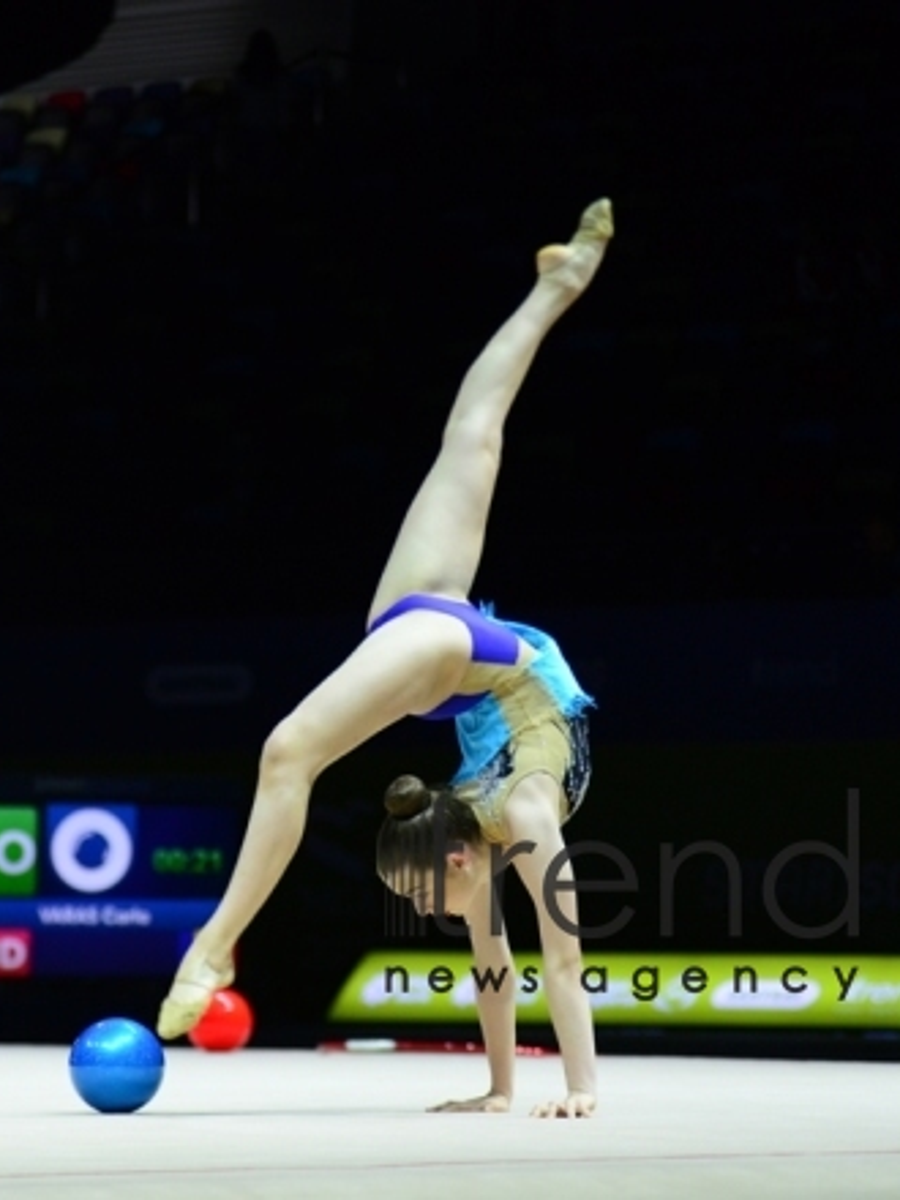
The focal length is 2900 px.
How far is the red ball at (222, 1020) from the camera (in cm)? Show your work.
Edge pixels: (190, 1031), (253, 1031)
Real size ≈ 26.1 cm
Size in pixels = 253 - 190 = 63 px
Distance = focal length × real size / size in pixels = 2900 × 26.1 / 63 = 1201.4 cm
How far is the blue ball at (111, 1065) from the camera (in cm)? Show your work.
Edge pixels: (68, 1061), (164, 1061)
Real size ≈ 26.5 cm
Size in pixels = 164 - 68 = 96 px
Distance = focal length × real size / size in pixels = 2900 × 26.5 / 96 = 800.5 cm
